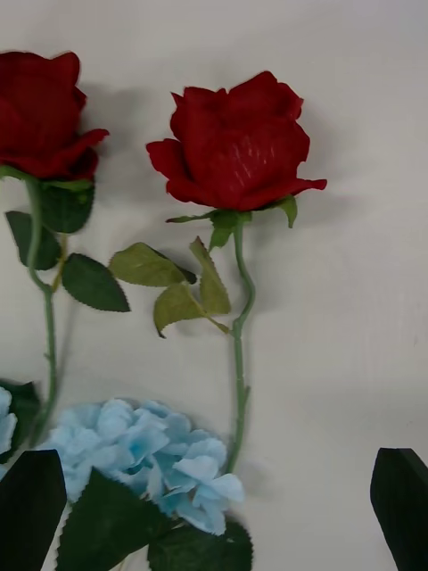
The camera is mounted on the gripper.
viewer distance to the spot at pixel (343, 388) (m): 0.242
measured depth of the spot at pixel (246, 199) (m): 0.172
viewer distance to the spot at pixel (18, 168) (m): 0.187
